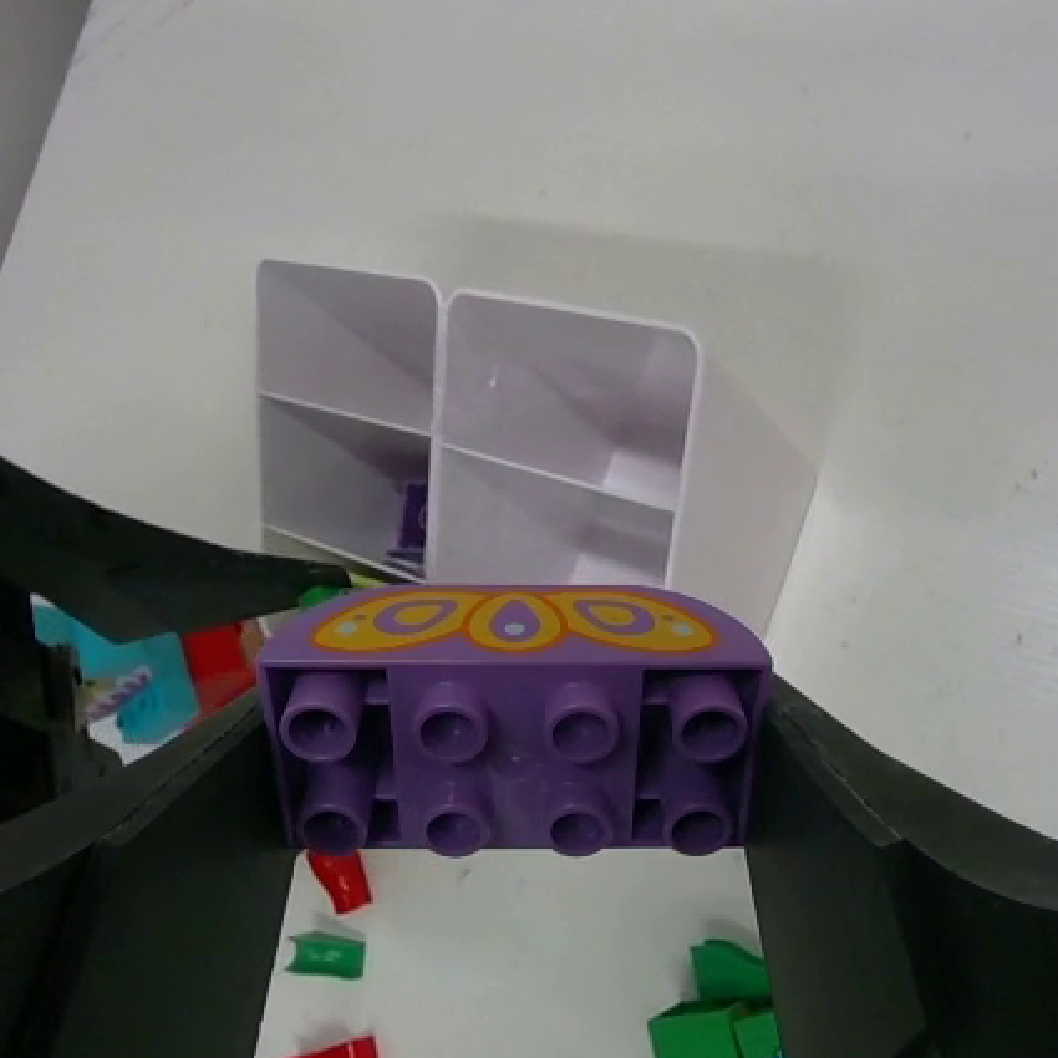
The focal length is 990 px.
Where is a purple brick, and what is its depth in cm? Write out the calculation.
Pixel: (578, 720)
Endpoints: (272, 721), (755, 721)
Size in the image = 755 - 272 = 483 px
True size ≈ 5.8 cm
Depth = focal length · true size / size in the image = 990 · 5.8 / 483 = 11.9 cm
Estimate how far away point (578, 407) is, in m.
0.394
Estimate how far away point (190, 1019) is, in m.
0.096
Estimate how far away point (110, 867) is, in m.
0.080
